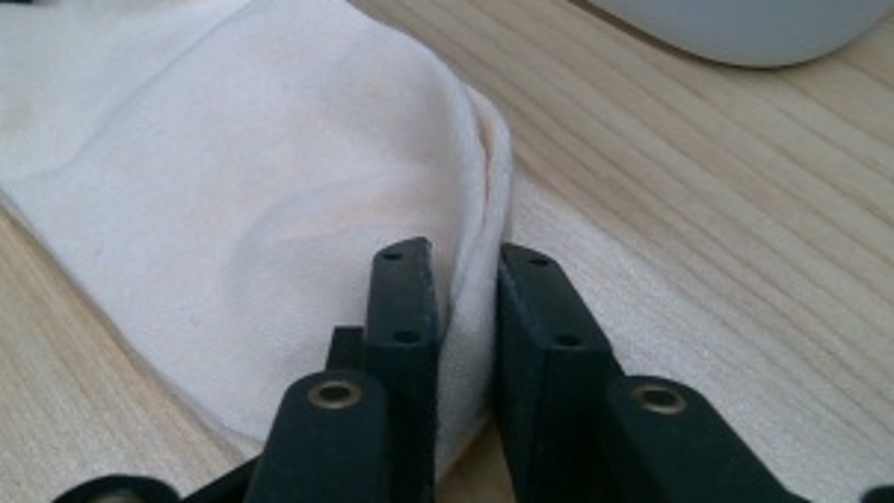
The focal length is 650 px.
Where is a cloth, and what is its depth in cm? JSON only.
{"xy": [214, 134], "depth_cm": 11.7}
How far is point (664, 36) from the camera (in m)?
0.137
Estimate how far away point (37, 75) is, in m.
0.146
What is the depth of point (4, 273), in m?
0.130
